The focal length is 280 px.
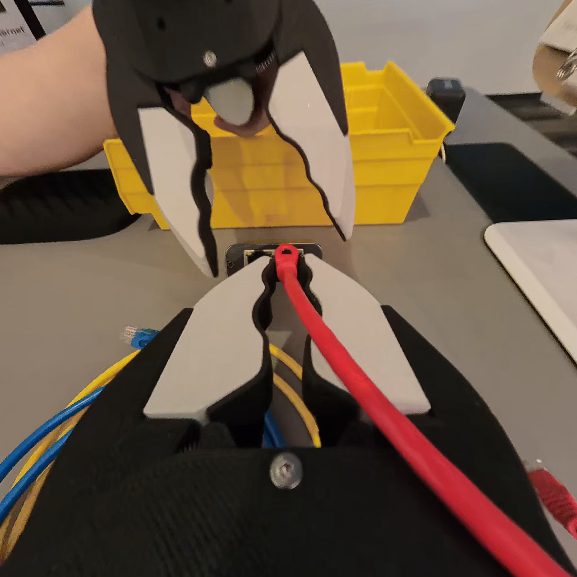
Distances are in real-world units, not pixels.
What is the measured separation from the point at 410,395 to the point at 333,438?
0.122 m

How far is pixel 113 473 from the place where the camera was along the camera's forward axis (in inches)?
2.18

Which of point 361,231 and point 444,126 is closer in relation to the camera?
point 444,126

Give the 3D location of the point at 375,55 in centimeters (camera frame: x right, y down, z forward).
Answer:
(72.3, -194.4, 222.5)

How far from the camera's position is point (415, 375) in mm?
72

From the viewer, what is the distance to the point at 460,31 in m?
2.126

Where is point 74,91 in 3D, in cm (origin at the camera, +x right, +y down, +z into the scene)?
(-19.0, -17.6, 24.3)

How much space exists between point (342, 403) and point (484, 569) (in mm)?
33

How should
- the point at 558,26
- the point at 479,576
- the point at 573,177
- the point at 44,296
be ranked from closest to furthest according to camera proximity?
the point at 479,576, the point at 558,26, the point at 44,296, the point at 573,177

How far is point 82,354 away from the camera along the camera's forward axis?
0.216m

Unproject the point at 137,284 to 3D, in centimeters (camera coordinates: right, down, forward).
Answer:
(-13.8, -0.4, 25.9)

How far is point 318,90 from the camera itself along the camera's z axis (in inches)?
4.95

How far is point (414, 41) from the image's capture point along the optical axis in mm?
2163

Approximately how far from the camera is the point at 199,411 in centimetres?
6.5

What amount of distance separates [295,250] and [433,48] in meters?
3.092

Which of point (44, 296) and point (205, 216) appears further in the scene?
point (44, 296)

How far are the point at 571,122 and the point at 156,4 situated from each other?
3.322 meters

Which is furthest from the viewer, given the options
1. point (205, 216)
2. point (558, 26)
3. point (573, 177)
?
point (573, 177)

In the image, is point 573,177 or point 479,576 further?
point 573,177

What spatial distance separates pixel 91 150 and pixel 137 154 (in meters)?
0.218

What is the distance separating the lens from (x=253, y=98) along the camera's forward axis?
151 millimetres

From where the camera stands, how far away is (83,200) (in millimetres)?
315

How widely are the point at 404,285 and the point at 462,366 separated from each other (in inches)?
3.04
